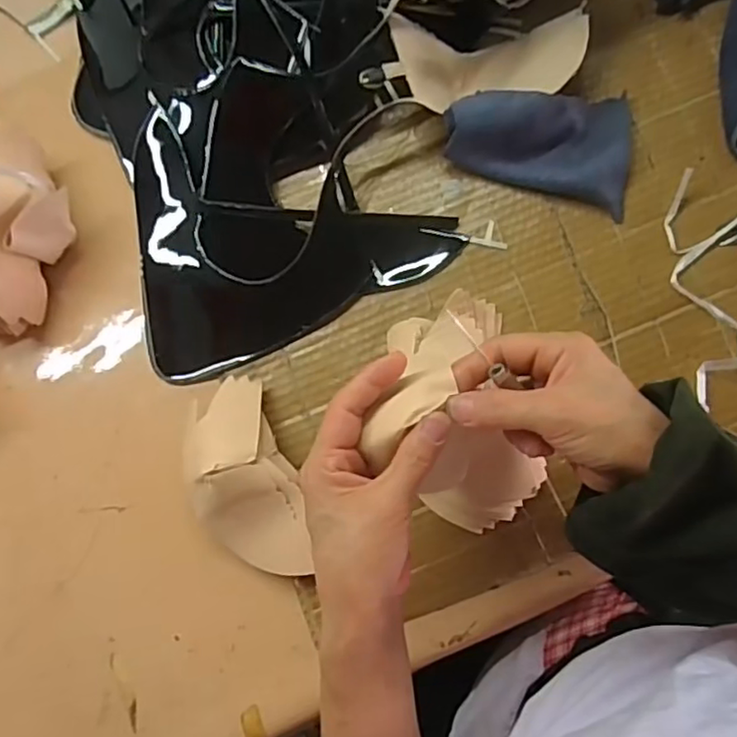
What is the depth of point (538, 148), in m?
0.445
